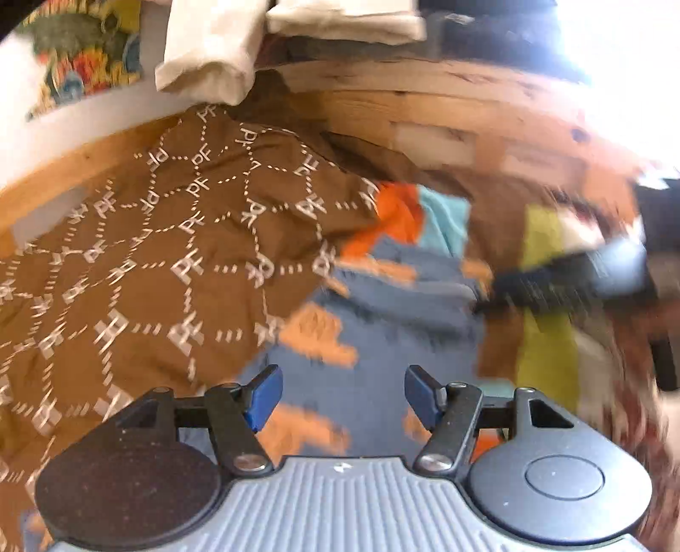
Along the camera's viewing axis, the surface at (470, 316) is 24.8cm out.
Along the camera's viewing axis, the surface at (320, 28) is 29.4cm out.
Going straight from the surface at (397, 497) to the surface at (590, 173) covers 58.2cm.
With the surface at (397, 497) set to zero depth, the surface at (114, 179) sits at 28.3cm.
